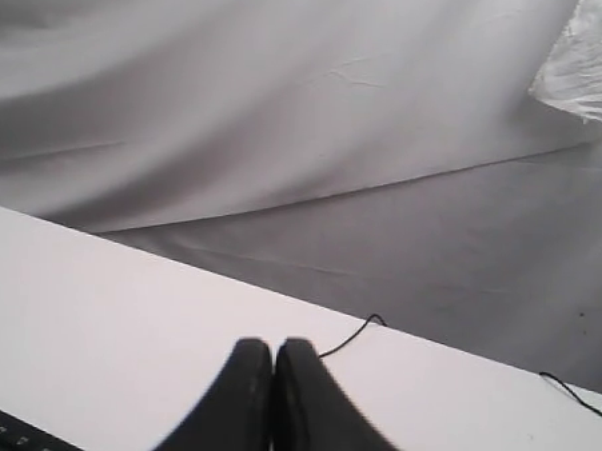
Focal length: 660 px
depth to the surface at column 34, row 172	1.470 m.
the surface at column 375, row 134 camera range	1.196 m.
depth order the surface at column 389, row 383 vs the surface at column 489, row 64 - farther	The surface at column 489, row 64.
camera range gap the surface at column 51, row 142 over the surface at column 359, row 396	0.856 m.
